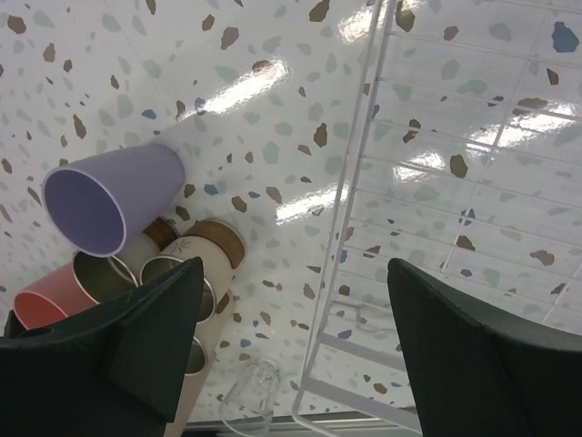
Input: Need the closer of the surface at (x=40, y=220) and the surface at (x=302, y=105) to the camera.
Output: surface at (x=302, y=105)
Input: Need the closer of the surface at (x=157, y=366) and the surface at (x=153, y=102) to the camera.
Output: surface at (x=157, y=366)
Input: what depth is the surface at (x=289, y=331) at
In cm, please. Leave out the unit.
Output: 42.2
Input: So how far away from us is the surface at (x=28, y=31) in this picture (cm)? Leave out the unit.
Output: 33.5
